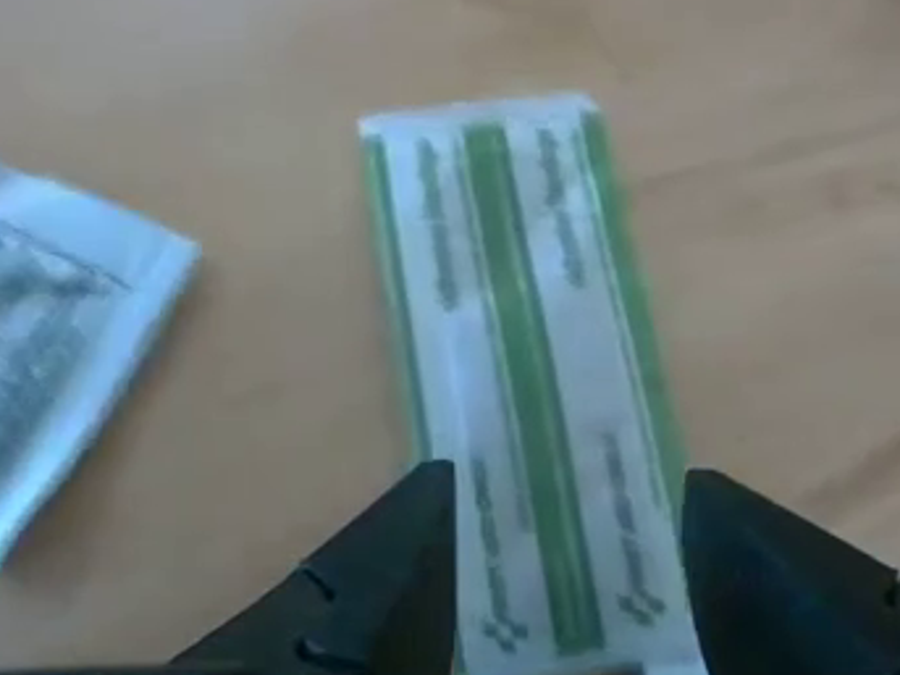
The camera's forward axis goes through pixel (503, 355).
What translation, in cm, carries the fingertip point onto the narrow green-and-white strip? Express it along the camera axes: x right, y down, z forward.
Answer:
[-0.7, -1.6, 2.1]
